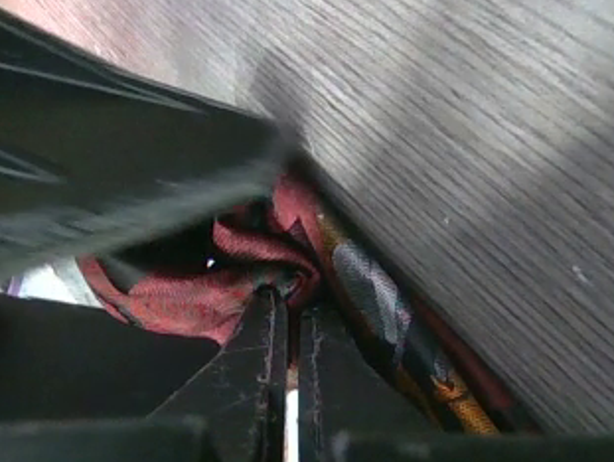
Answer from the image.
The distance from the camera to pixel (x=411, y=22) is 9.4 cm.
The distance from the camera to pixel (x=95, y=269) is 15.1 cm.
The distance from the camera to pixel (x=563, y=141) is 8.3 cm.
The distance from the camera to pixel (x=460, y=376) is 11.8 cm.
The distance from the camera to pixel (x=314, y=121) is 12.7 cm.
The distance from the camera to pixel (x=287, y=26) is 12.0 cm.
